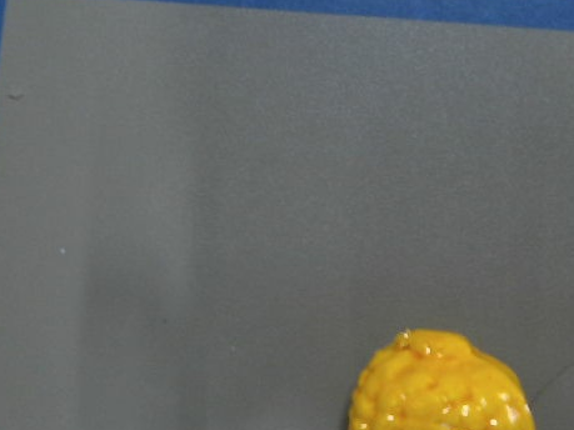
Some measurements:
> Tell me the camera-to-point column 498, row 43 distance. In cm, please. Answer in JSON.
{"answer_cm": 16.7}
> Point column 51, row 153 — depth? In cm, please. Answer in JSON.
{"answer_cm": 18.1}
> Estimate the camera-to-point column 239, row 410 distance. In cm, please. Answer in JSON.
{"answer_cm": 17.3}
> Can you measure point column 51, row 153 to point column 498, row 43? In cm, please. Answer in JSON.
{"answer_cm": 13.9}
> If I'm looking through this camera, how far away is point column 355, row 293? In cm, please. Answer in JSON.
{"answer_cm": 17.0}
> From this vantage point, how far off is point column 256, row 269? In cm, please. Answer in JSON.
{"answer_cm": 17.3}
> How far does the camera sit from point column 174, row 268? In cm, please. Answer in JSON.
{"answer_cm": 17.6}
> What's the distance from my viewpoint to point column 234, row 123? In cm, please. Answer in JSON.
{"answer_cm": 17.5}
